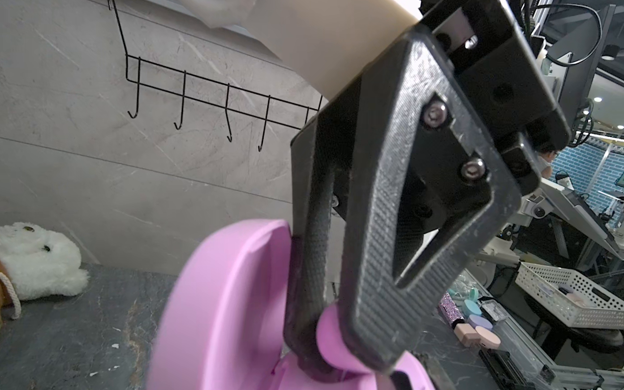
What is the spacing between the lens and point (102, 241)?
694 millimetres

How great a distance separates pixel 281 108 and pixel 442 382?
591 mm

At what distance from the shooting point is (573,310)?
2.878 ft

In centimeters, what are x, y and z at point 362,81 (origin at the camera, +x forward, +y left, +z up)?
(9.6, -1.7, 3.4)

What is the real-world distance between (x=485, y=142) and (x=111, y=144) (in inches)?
27.33

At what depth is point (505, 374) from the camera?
21.85 inches

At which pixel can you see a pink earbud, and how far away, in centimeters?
(333, 333), 6.5 centimeters

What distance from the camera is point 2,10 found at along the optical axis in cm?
56.4

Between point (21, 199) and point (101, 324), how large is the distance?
0.32 m

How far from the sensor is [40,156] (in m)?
0.64

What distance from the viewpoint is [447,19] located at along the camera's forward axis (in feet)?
0.30

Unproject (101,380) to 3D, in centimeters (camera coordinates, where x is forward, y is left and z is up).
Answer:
(43.4, 27.3, -23.1)

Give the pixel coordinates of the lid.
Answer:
(212, 348)

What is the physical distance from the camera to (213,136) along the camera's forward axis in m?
0.63

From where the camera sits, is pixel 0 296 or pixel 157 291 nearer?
pixel 0 296

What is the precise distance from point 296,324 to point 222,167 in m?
0.61

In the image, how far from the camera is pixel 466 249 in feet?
0.27

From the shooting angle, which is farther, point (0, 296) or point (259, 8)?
point (0, 296)

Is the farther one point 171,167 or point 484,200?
point 171,167
